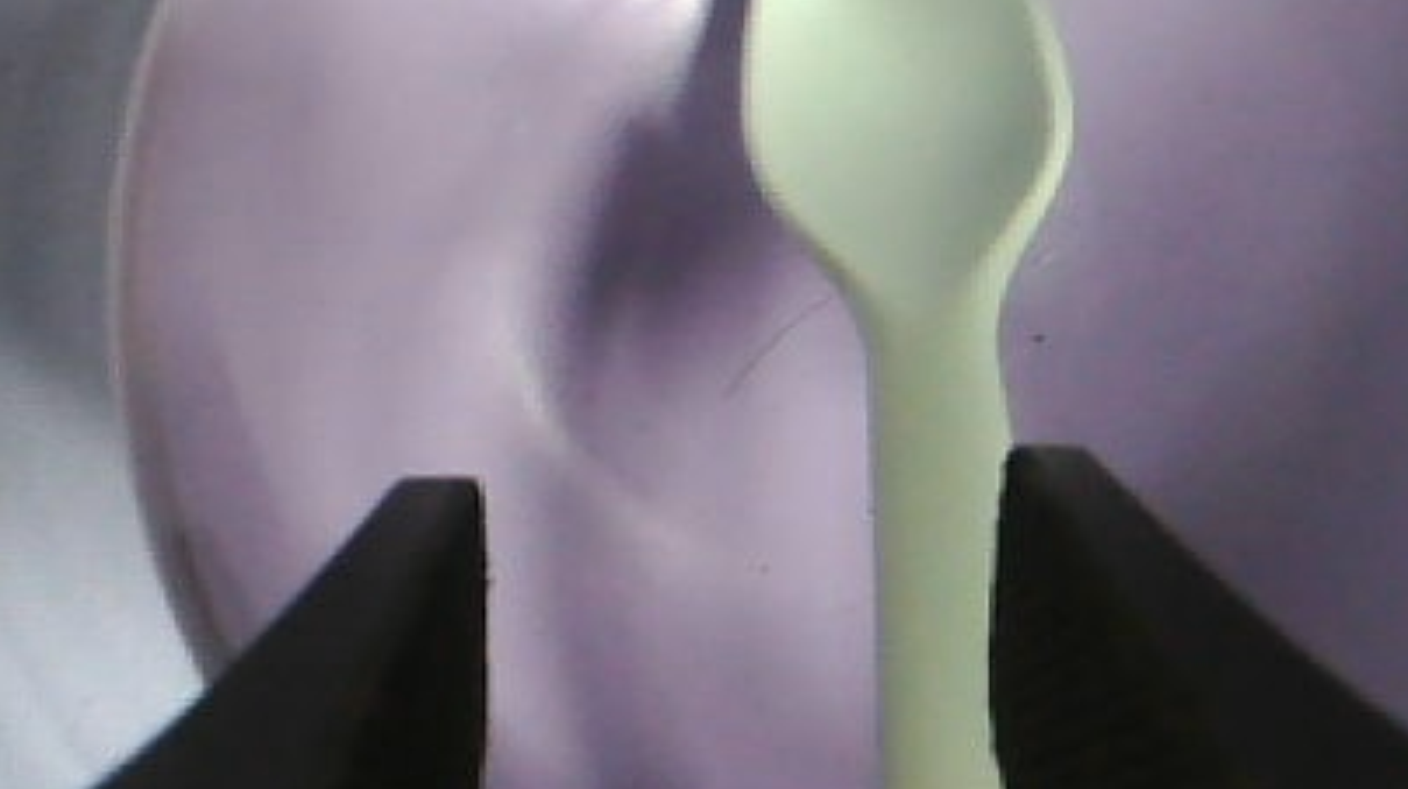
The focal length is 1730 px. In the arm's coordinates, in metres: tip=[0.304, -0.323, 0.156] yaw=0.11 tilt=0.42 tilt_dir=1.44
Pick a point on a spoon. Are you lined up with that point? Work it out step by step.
Spoon: at (906, 109)
Going straight down, the gripper lands at: (664, 448)
Error right in the image ~ 0.024 m
Error up in the image ~ 0.036 m
Image right, in the arm's axes = (cos(yaw), sin(yaw)) = (cos(0.11), sin(0.11)) = (0.994, 0.110)
Image up, in the arm's axes = (-sin(yaw), cos(yaw)) = (-0.110, 0.994)
Move = error right * image right + error up * image up = 0.024 * (0.994, 0.110) + 0.036 * (-0.110, 0.994) = (0.020, 0.038) m
Target = tip + move = (0.304, -0.323) + (0.020, 0.038) = (0.324, -0.285) m
Distance to move = sqrt(0.020**2 + 0.038**2) = 0.043 m
Lined up (within 0.02 m)? 0.043 >= 0.02, so no
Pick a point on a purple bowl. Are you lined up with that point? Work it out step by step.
Purple bowl: at (1406, 284)
Going straight down, the gripper lands at: (664, 448)
Error right in the image ~ 0.072 m
Error up in the image ~ 0.018 m
Image right, in the arm's axes = (cos(yaw), sin(yaw)) = (cos(0.11), sin(0.11)) = (0.994, 0.110)
Image up, in the arm's axes = (-sin(yaw), cos(yaw)) = (-0.110, 0.994)
Move = error right * image right + error up * image up = 0.072 * (0.994, 0.110) + 0.018 * (-0.110, 0.994) = (0.070, 0.026) m
Target = tip + move = (0.304, -0.323) + (0.070, 0.026) = (0.374, -0.297) m
Distance to move = sqrt(0.070**2 + 0.026**2) = 0.075 m
Lined up (within 0.02 m)? 0.075 >= 0.02, so no
